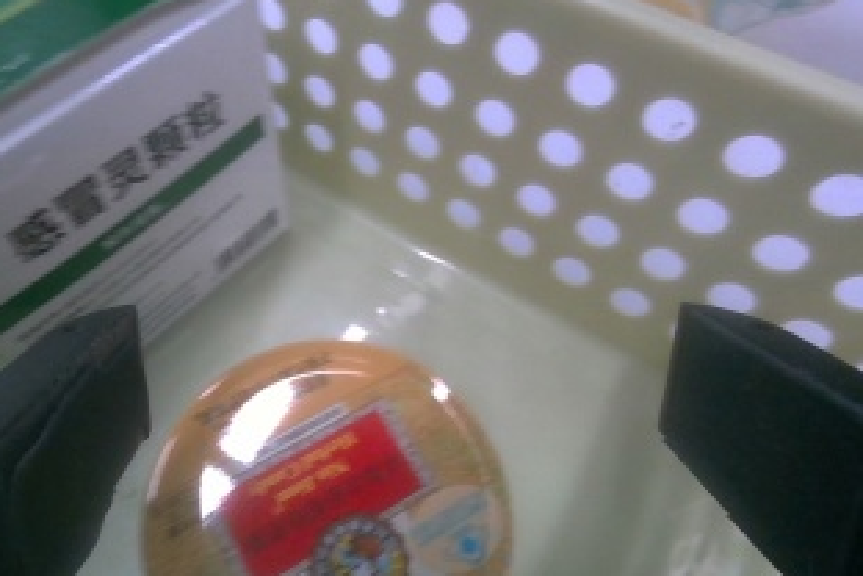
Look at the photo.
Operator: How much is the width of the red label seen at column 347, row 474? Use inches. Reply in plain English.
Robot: In reality, the red label seen at column 347, row 474 is 0.6 in wide.
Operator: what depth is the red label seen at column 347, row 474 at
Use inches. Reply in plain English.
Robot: The red label seen at column 347, row 474 appears at a camera distance of 4.5 in.
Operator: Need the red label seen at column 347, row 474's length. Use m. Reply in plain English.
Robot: Taking its longest dimension, the red label seen at column 347, row 474 measures about 0.036 m.
